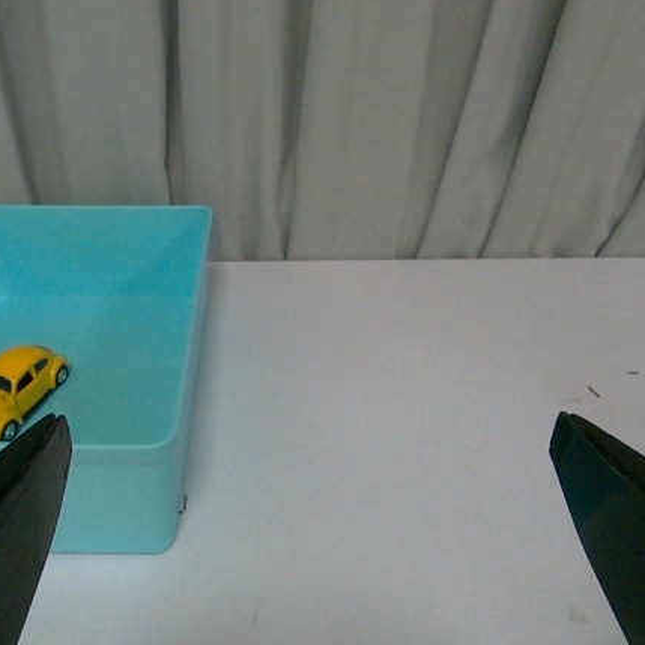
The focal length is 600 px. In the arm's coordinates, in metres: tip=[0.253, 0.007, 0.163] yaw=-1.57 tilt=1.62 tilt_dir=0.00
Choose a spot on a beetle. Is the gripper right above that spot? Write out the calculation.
Beetle: at (9, 391)
Going straight down, the gripper lands: below the image
Error right in the image ≈ -0.171 m
Error up in the image ≈ 0.263 m
Image right, in the arm's axes = (cos(yaw), sin(yaw)) = (cos(-1.57), sin(-1.57)) = (0.001, -1.000)
Image up, in the arm's axes = (-sin(yaw), cos(yaw)) = (1.000, 0.001)
Move = error right * image right + error up * image up = -0.171 * (0.001, -1.000) + 0.263 * (1.000, 0.001) = (0.263, 0.171) m
New position = tip + move = (0.253, 0.007) + (0.263, 0.171) = (0.516, 0.178) m
Length of the move = sqrt(0.263^2 + 0.171^2) = 0.314 m
Lined up (within 0.02 m)? 0.314 >= 0.02, so no
